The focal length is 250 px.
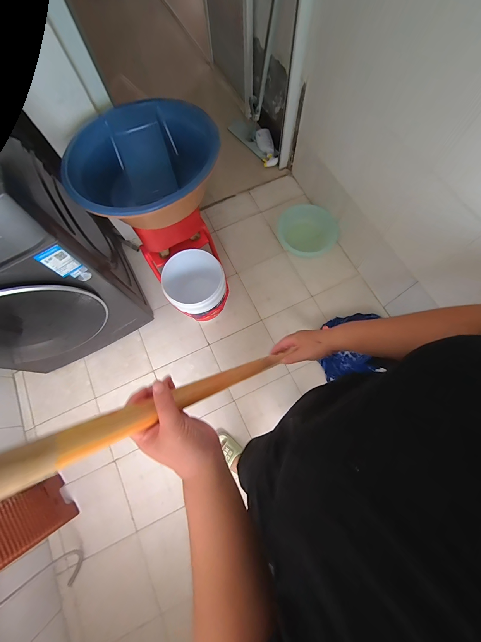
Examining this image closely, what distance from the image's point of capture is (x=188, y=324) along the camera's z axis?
1.352 metres

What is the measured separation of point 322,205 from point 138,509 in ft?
5.817

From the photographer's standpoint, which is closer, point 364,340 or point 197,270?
point 364,340

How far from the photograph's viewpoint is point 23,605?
892 mm

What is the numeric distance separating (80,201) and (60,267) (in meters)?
0.197

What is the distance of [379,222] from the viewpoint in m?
1.047

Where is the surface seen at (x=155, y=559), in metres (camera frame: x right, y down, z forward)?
(-0.363, 1.018, 1.081)

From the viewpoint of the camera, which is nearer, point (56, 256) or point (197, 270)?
point (56, 256)

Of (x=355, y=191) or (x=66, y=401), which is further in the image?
(x=66, y=401)

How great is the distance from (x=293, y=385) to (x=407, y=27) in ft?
4.388

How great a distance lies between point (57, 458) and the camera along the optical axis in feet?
0.631

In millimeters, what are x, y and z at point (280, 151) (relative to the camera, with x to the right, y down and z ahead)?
(253, -1071, 1597)

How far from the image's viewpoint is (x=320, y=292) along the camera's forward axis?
137.2 cm

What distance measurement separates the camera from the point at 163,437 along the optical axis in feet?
0.850

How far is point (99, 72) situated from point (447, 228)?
1.300 metres

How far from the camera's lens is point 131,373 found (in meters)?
1.262

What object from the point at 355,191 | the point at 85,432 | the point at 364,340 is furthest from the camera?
the point at 355,191

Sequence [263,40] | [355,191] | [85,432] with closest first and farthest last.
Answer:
1. [85,432]
2. [355,191]
3. [263,40]

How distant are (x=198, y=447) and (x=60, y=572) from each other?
1428 millimetres

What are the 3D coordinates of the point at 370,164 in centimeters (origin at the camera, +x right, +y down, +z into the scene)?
(50.3, -60.5, 97.9)

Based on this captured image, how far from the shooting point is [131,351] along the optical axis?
1260 mm

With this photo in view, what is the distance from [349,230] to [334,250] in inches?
5.19

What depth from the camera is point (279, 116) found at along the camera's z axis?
4.857 feet
